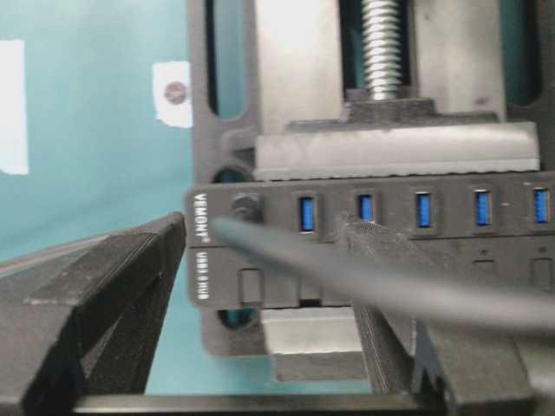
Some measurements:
How much farther the spot at column 206, row 315 is than the spot at column 474, row 250 from the camera: 4.7 cm.
From where the picture was taken, the spot at column 43, row 67 is about 25.8 cm away.
Relative to the camera, the spot at column 364, row 368 sits at a depth of 20.6 cm.
